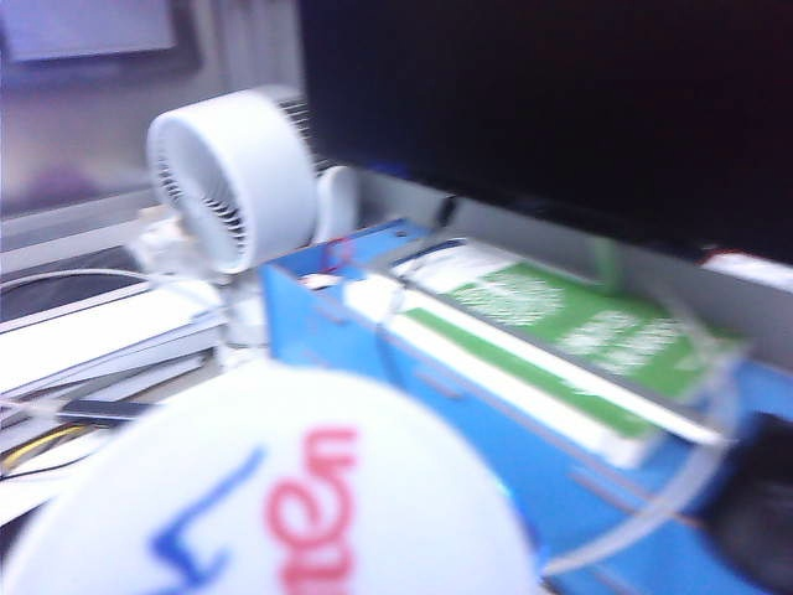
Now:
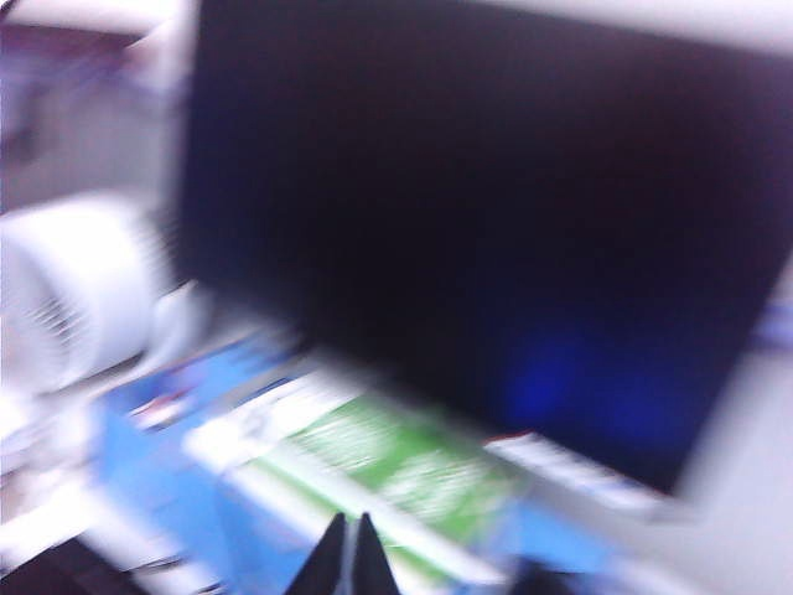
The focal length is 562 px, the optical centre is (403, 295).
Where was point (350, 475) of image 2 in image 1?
[516, 327]
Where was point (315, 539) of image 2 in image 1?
[475, 390]
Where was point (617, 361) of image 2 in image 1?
out of view
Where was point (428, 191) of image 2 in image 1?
out of view
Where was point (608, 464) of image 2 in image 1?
out of view
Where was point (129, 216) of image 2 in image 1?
[284, 97]
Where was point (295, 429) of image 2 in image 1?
[455, 289]
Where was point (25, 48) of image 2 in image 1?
out of view
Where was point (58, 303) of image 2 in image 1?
[230, 190]
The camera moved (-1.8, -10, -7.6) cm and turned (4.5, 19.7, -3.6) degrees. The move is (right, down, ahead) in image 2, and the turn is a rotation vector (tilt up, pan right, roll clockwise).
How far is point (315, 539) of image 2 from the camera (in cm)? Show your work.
In image 1: (475, 390)
Lens distortion: small
With the camera's turn undone = (475, 390) rotated by (-4.5, -19.7, 3.6) degrees = (271, 437)
Shift in y = 437 - 539 = -102 px
Pixels from centre = 437 - 295 = 142 px
Depth = (focal length · move down - pixels from centre · move ahead) / shift = (562 · (-10) - 142 · (-7.6)) / (-102) = (-5620 - (-1079.2)) / (-102) = -4540.8 / (-102) = 44.5 cm
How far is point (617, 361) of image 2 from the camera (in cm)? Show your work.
In image 1: out of view, so can't triangulate
Depth by eye ≈ 40.1 cm
